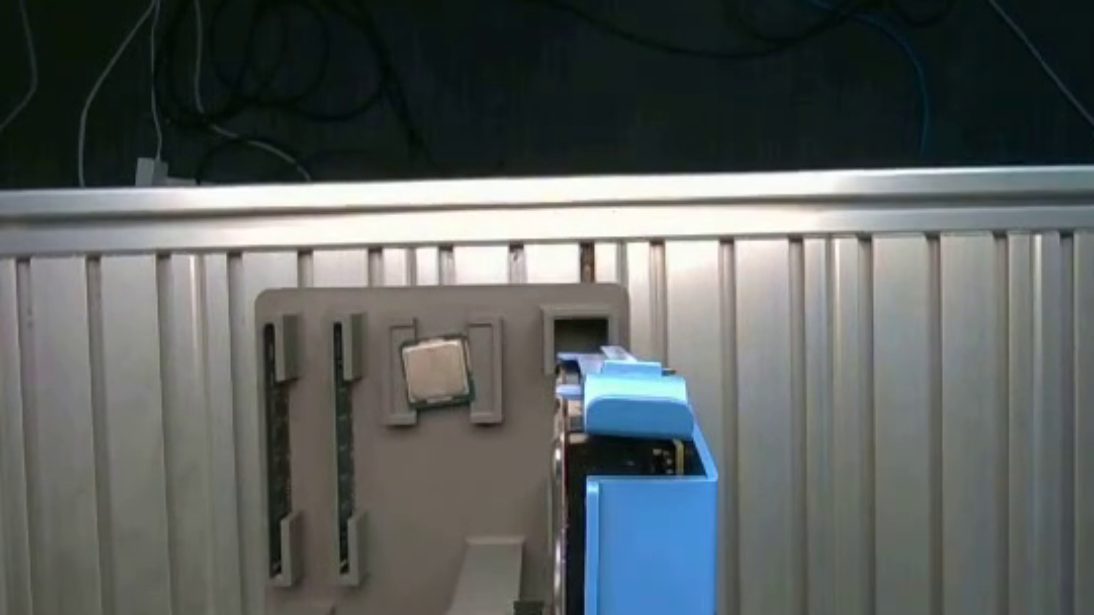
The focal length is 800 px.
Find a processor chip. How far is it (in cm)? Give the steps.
Pixel: (439, 381)
Edge pixels: (433, 338), (441, 406)
Size in the image = √((441 − 433)² + (406 − 338)²) = 68 px
Physical size ≈ 3.7 cm
Distance from the camera = focal length × physical size / size in the image = 800 × 3.7 / 68 = 43.5 cm
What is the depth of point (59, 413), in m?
0.45
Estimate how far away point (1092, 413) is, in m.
0.46
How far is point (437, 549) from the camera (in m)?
0.45
